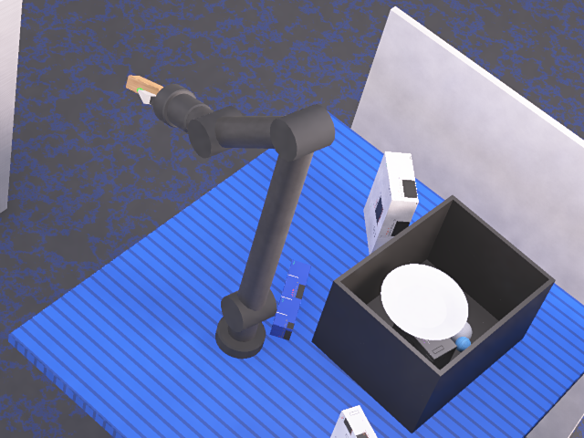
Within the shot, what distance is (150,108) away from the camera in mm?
4550

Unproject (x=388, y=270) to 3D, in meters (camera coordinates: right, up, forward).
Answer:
(0.214, -0.114, 3.117)

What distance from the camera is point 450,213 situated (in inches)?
124.29

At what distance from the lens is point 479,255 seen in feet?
10.353

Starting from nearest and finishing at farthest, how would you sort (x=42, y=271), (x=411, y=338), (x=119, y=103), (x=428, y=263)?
1. (x=411, y=338)
2. (x=428, y=263)
3. (x=42, y=271)
4. (x=119, y=103)

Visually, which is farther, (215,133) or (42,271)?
(42,271)

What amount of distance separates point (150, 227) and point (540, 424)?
1285 millimetres

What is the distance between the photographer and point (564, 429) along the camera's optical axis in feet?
12.748

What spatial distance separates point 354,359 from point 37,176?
162.5 cm

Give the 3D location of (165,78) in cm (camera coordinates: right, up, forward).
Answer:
(-41.8, 46.4, 465.0)

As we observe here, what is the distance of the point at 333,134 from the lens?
2.539 m

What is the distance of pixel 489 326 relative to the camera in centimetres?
319.8

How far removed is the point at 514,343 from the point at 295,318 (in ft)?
1.665

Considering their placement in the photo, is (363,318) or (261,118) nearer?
(261,118)

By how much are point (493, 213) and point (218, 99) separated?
4.303 feet

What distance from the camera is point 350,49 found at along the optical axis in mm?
4928

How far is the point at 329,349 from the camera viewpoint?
3.036 meters

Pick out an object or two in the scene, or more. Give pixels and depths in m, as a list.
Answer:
- box [391,200]: 3.116 m
